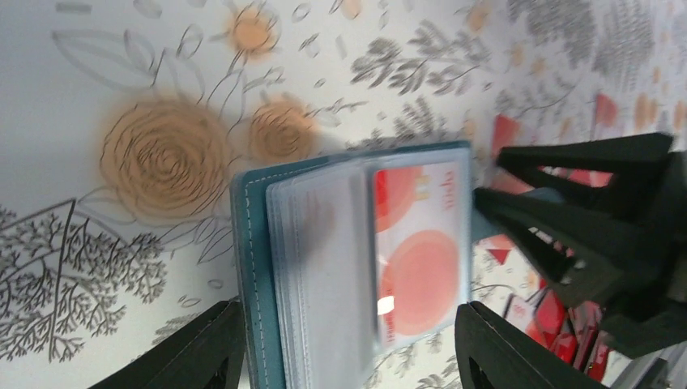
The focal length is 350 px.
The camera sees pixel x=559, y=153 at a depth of 190 mm.
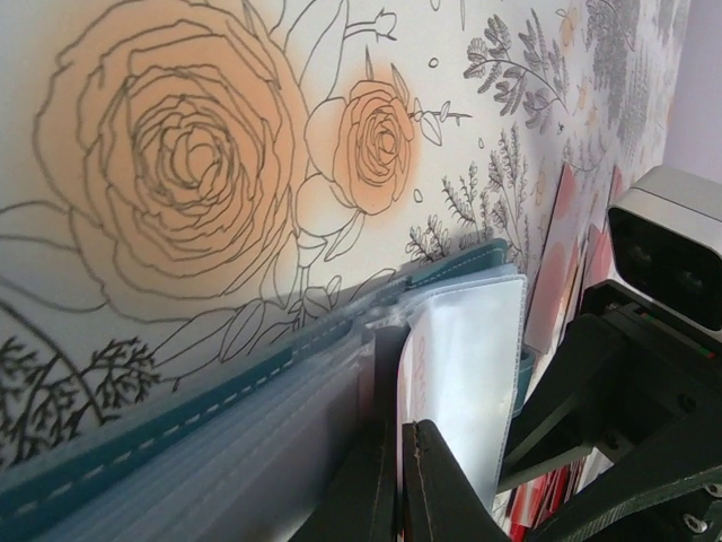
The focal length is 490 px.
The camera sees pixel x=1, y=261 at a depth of 50 mm.
